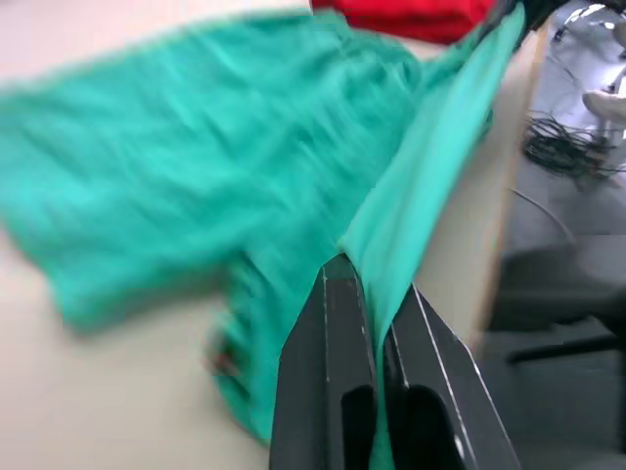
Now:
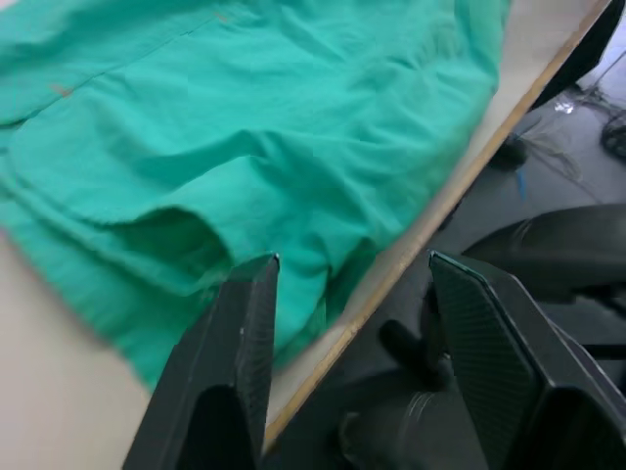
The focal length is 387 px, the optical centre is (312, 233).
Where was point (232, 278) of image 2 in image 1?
on the gripper
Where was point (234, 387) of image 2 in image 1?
on the gripper
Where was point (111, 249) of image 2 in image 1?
out of view
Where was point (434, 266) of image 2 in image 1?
on the gripper
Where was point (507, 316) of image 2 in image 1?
on the gripper
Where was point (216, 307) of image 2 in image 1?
on the gripper
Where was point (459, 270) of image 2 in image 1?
on the gripper
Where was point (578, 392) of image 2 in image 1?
on the gripper
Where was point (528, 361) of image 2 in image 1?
on the gripper
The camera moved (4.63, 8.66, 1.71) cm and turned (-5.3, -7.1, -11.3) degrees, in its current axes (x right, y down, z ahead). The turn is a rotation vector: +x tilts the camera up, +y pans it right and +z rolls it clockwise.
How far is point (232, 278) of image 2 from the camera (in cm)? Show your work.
Match in image 1: it moves with the camera, so can't triangulate
Depth: about 8.0 cm
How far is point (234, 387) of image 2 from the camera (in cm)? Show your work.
Match in image 1: it moves with the camera, so can't triangulate
Depth: about 5.8 cm
